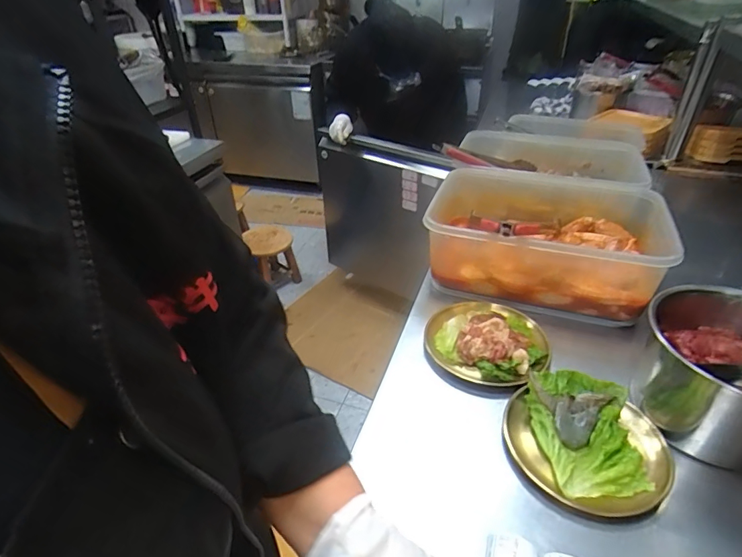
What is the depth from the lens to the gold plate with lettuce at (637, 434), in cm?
48.5
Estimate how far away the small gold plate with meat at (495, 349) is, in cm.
61.3
